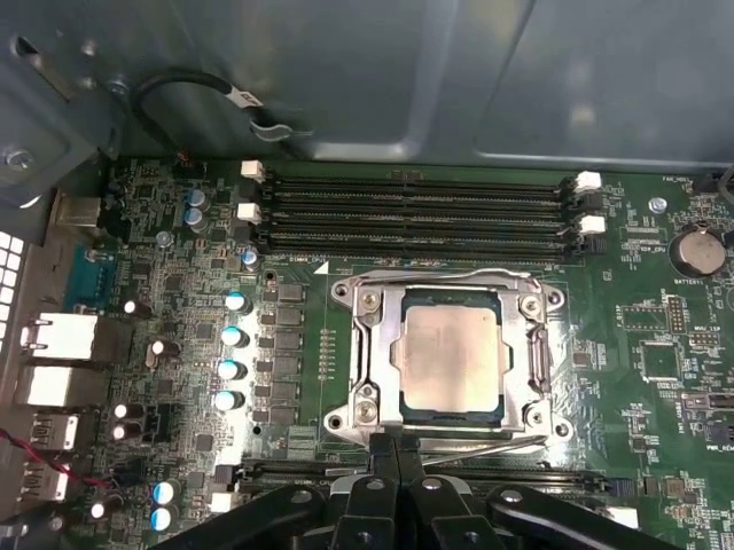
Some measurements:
[request] What's the depth of the silver cpu cover at (389, 345) in this frame (inches)?
[reply] approx. 7.5 inches
[request] Work out how far pixel (36, 301) is from the camera's viewpoint. Use inches.
[reply] approx. 6.8 inches
[request] Could you estimate how far pixel (149, 71) is from the camera (inches)?
[reply] approx. 6.3 inches
[request] Tell me the distance from the camera to pixel (179, 407). Use inches.
[reply] approx. 7.5 inches
[request] Work out how far pixel (506, 369) is from the camera's viewpoint. Use inches.
[reply] approx. 7.4 inches
[request] Guess how far pixel (545, 456) is from the lens. Use inches.
[reply] approx. 7.3 inches
